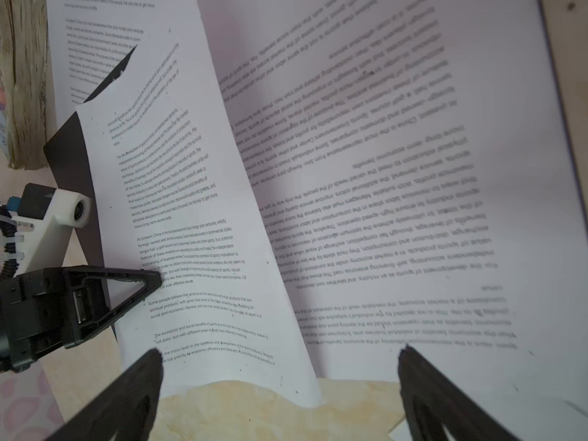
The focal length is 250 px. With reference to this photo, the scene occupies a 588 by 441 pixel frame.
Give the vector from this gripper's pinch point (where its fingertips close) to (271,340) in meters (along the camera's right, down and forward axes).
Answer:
(-0.013, 0.046, 0.117)

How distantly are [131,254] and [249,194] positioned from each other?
17.7cm

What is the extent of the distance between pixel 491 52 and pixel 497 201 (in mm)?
70

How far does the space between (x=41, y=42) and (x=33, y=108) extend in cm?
7.4

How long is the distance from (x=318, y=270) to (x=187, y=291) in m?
0.141

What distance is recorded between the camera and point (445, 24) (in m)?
0.132

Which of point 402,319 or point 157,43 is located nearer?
point 402,319

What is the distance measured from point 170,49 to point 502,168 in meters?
0.244

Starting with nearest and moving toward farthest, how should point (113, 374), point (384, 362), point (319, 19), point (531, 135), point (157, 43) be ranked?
point (531, 135), point (319, 19), point (384, 362), point (157, 43), point (113, 374)

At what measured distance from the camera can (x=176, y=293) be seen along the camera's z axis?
24.9cm

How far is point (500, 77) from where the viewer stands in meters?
0.128

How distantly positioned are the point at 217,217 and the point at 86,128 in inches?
8.45

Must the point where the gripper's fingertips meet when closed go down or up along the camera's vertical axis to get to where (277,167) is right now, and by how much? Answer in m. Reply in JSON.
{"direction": "up", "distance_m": 0.088}

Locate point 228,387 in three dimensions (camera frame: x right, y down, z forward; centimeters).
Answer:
(-7.1, 16.9, 26.2)

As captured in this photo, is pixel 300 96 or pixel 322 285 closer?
pixel 300 96

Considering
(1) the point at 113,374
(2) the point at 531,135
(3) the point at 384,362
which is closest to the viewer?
(2) the point at 531,135

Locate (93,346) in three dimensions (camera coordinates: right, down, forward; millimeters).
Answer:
(-337, 197, 392)

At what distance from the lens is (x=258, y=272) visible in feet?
0.660

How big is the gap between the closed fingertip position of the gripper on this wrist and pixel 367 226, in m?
0.104

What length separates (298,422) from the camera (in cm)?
23.1

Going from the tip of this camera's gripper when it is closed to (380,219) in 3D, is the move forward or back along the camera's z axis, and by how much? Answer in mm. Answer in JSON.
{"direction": "forward", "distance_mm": 70}

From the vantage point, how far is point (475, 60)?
0.130 metres

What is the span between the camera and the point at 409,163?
5.99 inches

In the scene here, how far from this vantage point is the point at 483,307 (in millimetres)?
152

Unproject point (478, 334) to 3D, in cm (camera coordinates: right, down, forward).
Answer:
(11.0, 6.4, 15.6)

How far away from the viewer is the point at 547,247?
0.135 meters

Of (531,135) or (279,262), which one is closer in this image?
(531,135)
